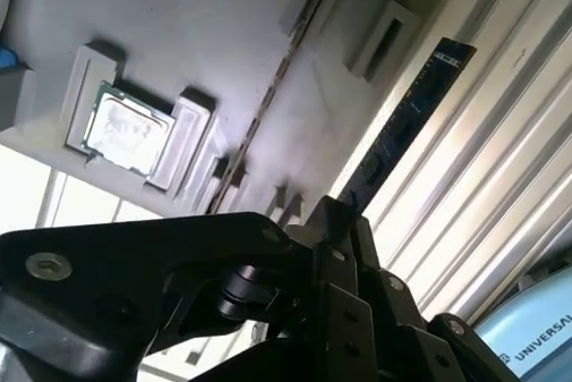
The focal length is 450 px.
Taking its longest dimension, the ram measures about 60mm.
